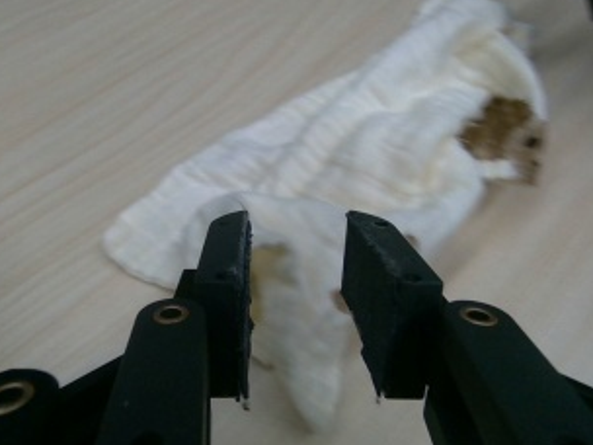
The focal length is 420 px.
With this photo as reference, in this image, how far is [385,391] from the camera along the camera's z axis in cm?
8.0

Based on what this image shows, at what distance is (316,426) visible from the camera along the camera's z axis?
6.17 inches

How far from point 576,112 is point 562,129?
0.017 m

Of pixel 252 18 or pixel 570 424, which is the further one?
pixel 252 18

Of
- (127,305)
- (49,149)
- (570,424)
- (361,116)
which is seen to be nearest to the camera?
(570,424)

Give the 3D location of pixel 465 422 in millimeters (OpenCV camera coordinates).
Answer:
(25, 30, 66)

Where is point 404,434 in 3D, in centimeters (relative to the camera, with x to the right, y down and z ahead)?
(3.9, 7.7, 15.8)

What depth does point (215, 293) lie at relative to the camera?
0.071m

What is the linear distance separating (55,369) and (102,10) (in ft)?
0.851

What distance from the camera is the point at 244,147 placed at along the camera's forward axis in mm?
229

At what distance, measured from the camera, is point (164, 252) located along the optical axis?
19.2 cm

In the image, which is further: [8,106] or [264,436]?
[8,106]

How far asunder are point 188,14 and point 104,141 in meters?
0.125

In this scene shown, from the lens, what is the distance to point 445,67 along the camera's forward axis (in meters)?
0.212

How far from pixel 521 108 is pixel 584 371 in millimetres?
111

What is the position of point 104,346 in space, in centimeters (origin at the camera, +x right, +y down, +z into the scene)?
(-8.1, 5.2, 17.2)

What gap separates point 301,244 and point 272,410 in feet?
0.210

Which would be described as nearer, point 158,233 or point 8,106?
point 158,233

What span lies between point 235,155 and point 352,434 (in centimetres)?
14.3

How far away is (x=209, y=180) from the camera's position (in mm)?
216

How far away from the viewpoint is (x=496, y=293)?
0.614 ft

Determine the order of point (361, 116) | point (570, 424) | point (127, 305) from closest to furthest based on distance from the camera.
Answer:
point (570, 424), point (127, 305), point (361, 116)

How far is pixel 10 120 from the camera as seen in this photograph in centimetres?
24.1
